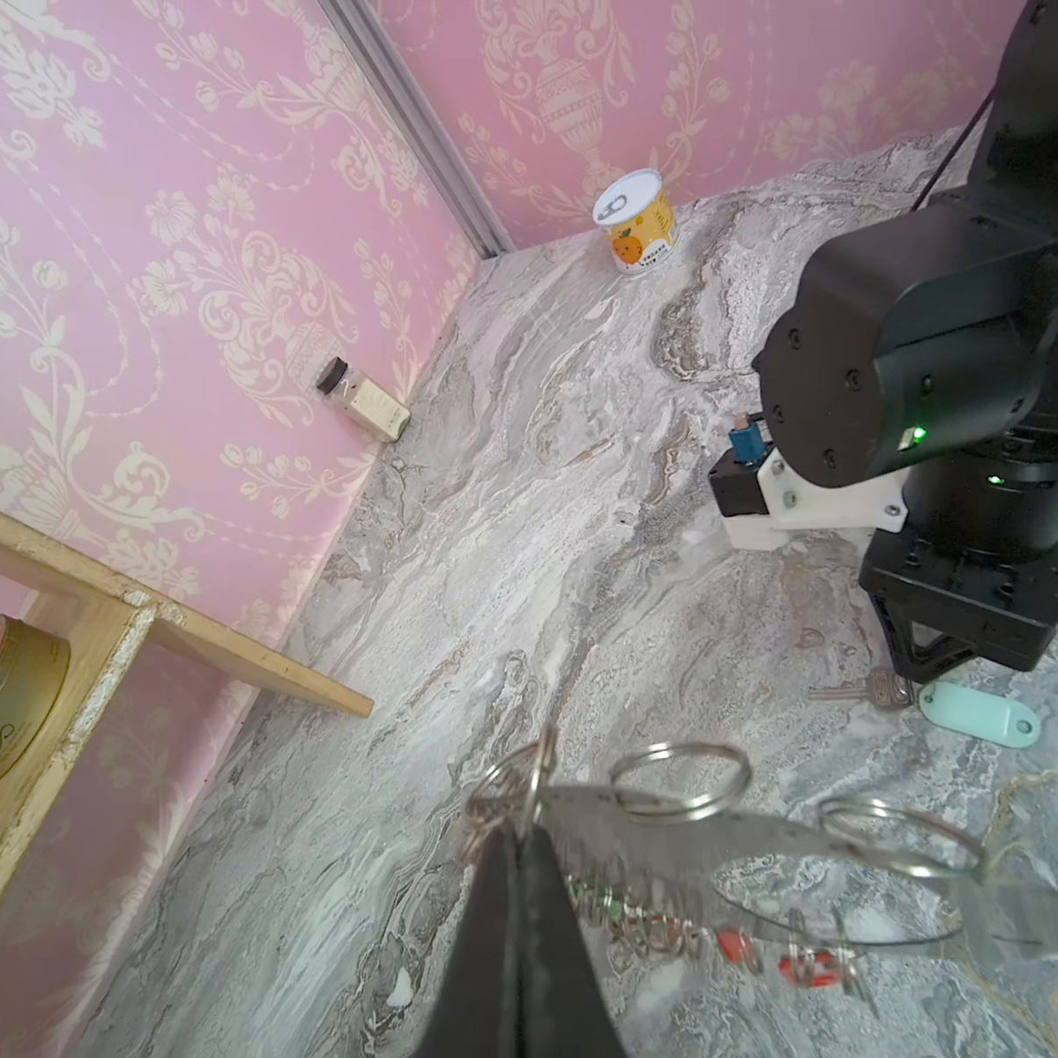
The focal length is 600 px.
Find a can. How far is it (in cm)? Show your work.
Pixel: (636, 214)
Endpoints: (609, 236), (669, 206)
Apparent size = √((669 − 609)² + (236 − 206)²) = 67 px
True size ≈ 6.7 cm
Distance from the camera = focal length × true size / apparent size = 600 × 6.7 / 67 = 60.0 cm
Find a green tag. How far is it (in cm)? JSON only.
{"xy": [959, 707], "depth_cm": 30.7}
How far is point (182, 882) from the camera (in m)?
0.550
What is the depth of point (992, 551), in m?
0.234
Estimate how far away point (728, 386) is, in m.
0.497
